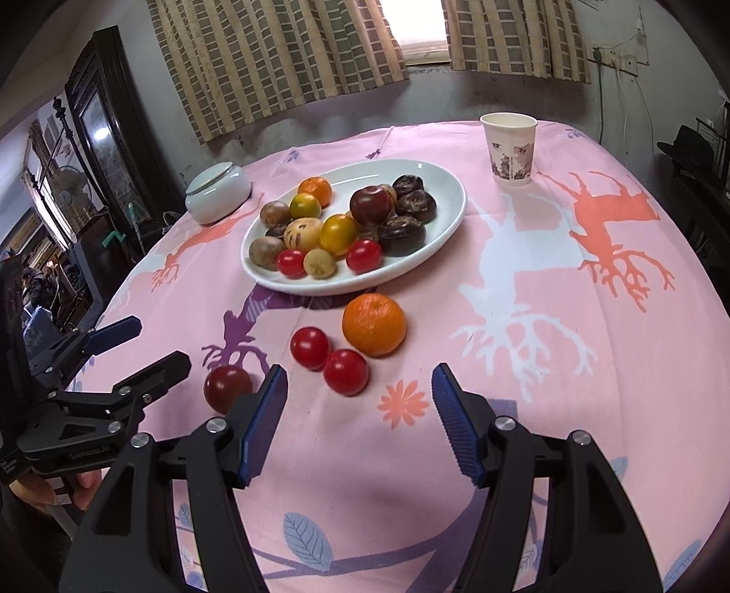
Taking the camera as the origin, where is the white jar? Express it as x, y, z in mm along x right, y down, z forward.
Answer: (-251, -197, 434)
